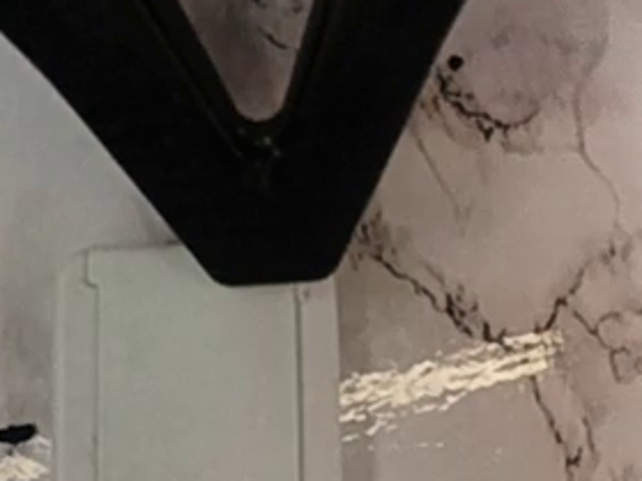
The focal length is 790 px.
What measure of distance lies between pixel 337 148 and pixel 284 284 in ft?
0.072

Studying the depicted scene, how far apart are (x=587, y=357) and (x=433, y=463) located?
3.2cm

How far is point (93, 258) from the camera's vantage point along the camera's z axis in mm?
91

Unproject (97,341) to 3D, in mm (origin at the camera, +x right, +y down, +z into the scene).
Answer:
(-26, 12, 89)

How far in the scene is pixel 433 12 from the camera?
0.066 m

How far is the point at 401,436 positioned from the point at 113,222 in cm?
5.3

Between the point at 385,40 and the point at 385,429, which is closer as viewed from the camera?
the point at 385,40

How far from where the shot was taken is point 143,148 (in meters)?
0.077

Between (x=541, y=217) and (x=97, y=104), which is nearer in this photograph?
(x=97, y=104)

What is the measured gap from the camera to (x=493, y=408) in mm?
120

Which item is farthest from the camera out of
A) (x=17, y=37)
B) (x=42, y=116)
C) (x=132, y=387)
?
(x=42, y=116)

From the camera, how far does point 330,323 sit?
95mm

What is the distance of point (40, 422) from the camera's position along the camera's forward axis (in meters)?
0.105

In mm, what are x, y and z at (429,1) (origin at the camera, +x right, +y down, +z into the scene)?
(10, -20, 65)

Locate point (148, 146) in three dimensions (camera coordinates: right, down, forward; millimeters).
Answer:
(-17, -9, 77)

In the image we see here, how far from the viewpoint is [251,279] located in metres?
0.092

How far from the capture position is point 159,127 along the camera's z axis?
7.5 cm

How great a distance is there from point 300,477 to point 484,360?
0.141ft

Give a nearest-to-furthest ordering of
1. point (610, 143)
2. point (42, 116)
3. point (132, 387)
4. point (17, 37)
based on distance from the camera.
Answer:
point (17, 37) → point (132, 387) → point (42, 116) → point (610, 143)

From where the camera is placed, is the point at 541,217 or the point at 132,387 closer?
the point at 132,387

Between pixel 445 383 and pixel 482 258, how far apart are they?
2.0cm

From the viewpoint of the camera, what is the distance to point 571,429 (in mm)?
123

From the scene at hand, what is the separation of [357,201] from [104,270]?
0.031m
